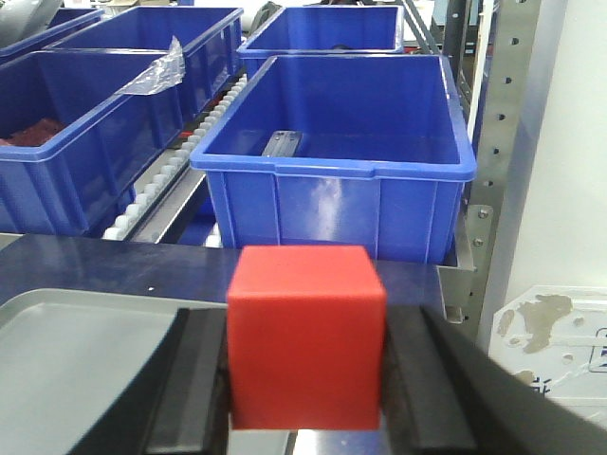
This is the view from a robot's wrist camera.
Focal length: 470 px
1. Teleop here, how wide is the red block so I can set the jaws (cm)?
3.5 cm
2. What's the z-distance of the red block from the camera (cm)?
10.1 cm
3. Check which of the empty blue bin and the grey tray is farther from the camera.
the empty blue bin
